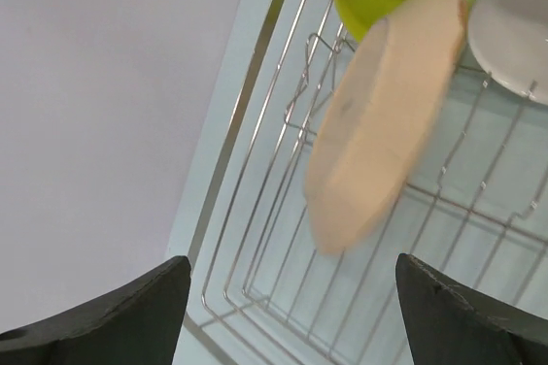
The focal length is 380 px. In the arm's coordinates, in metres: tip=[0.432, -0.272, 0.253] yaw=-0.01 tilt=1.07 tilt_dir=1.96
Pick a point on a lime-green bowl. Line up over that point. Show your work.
Lime-green bowl: at (361, 3)
Going straight down, the gripper lands at: (443, 245)
Error right in the picture: about -0.042 m
Error up in the picture: about 0.203 m
Picture right, in the arm's axes = (cos(yaw), sin(yaw)) = (cos(-0.01), sin(-0.01)) = (1.000, -0.010)
Picture up, in the arm's axes = (-sin(yaw), cos(yaw)) = (0.010, 1.000)
Move = error right * picture right + error up * picture up = -0.042 * (1.000, -0.010) + 0.203 * (0.010, 1.000) = (-0.040, 0.203) m
Goal = tip + move = (0.432, -0.272) + (-0.040, 0.203) = (0.392, -0.069) m
Length of the move = sqrt((-0.040)^2 + 0.203^2) = 0.207 m
Lined up before moving (within 0.02 m)? 0.207 >= 0.02, so no
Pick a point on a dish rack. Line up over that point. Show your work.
Dish rack: at (497, 207)
Going straight down, the gripper lands at: (443, 245)
Error right in the picture: about 0.045 m
Error up in the picture: about 0.031 m
Picture right, in the arm's axes = (cos(yaw), sin(yaw)) = (cos(-0.01), sin(-0.01)) = (1.000, -0.010)
Picture up, in the arm's axes = (-sin(yaw), cos(yaw)) = (0.010, 1.000)
Move = error right * picture right + error up * picture up = 0.045 * (1.000, -0.010) + 0.031 * (0.010, 1.000) = (0.045, 0.031) m
Goal = tip + move = (0.432, -0.272) + (0.045, 0.031) = (0.477, -0.241) m
Length of the move = sqrt(0.045^2 + 0.031^2) = 0.055 m
Lined up before moving (within 0.02 m)? 0.055 >= 0.02, so no
